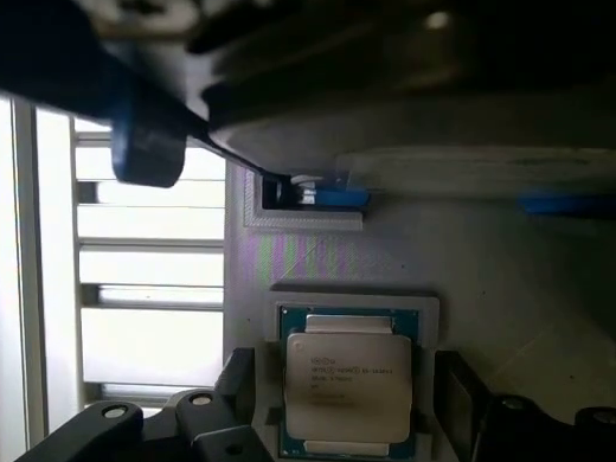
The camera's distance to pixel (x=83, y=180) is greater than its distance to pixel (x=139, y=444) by 8.7 centimeters.
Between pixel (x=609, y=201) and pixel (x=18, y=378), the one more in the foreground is pixel (x=609, y=201).
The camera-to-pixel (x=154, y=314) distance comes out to 18.1 centimeters.
